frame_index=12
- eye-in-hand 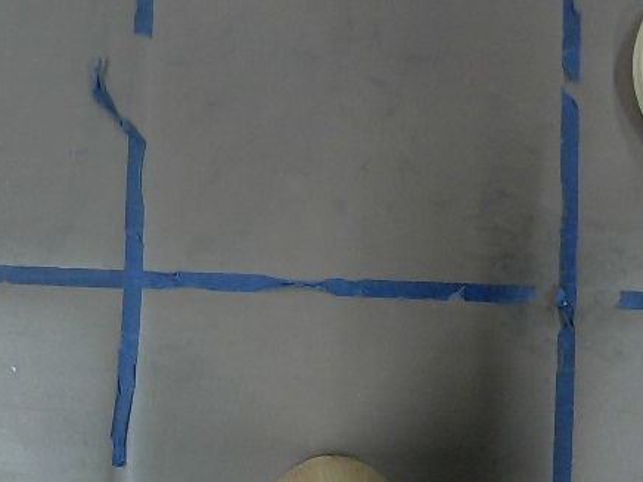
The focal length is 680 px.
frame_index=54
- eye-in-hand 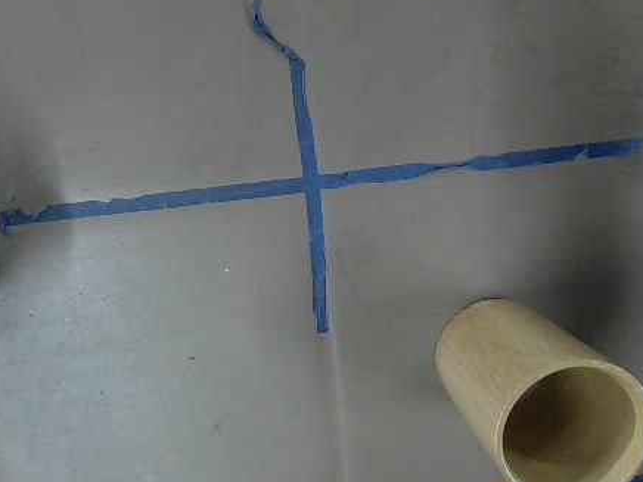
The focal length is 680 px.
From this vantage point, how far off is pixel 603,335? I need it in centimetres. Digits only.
47.3
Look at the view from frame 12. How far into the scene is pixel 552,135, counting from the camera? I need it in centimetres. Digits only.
38.2
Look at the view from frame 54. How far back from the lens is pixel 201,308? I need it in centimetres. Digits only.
45.3
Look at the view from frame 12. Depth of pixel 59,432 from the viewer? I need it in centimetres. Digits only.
35.5
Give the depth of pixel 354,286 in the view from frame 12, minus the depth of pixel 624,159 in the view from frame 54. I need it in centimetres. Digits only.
-8.5
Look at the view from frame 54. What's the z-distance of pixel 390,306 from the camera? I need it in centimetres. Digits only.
46.0
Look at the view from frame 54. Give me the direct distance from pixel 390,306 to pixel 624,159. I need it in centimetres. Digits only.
17.8
